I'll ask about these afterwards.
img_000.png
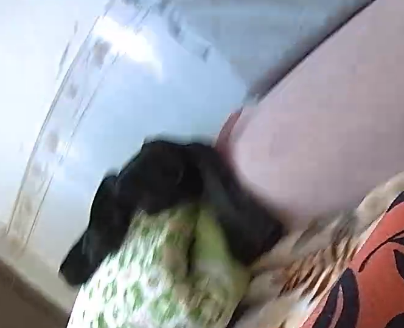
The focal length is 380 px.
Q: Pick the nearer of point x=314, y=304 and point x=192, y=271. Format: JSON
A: {"estimate": "point x=314, y=304"}
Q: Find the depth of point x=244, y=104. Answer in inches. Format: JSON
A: {"estimate_in": 29}
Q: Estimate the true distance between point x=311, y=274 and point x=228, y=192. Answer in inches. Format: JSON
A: {"estimate_in": 7}
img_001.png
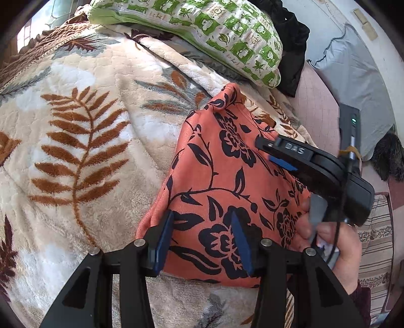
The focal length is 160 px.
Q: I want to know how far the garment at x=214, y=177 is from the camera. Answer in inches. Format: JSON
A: {"estimate_in": 6}
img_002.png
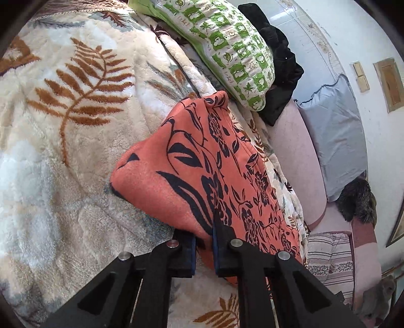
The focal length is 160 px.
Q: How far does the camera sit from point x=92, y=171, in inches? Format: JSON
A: {"estimate_in": 4}
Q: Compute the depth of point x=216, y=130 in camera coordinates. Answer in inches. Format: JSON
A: {"estimate_in": 8}
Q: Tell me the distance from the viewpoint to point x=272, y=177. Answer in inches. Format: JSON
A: {"estimate_in": 19}
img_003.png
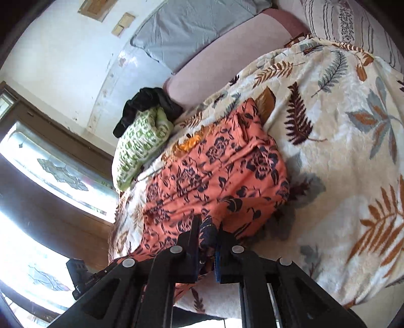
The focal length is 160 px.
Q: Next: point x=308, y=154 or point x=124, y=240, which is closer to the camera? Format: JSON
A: {"estimate": "point x=308, y=154"}
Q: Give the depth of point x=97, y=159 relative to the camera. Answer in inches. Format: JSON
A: {"estimate_in": 46}
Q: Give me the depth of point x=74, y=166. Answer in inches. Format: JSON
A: {"estimate_in": 38}
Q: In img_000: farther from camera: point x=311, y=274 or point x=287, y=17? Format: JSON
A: {"estimate": "point x=287, y=17"}
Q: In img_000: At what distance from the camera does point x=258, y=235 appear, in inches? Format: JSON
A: {"estimate_in": 20}
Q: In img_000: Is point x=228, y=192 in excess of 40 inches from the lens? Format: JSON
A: {"estimate": false}
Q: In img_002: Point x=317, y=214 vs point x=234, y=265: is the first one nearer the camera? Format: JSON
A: {"estimate": false}
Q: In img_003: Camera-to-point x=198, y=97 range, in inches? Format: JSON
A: {"estimate_in": 25}
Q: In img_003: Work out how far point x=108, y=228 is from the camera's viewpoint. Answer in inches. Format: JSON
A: {"estimate_in": 41}
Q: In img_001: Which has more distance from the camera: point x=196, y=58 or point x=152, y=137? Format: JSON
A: {"estimate": "point x=196, y=58"}
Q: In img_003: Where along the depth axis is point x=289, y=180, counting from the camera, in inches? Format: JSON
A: {"estimate_in": 9}
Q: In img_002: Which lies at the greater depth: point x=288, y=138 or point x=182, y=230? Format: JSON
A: {"estimate": "point x=288, y=138"}
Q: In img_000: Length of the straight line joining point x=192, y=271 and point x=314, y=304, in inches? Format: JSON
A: {"estimate_in": 7}
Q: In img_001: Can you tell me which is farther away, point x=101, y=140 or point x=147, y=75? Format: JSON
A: {"estimate": "point x=147, y=75"}
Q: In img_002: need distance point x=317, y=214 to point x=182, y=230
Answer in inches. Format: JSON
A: {"estimate_in": 34}
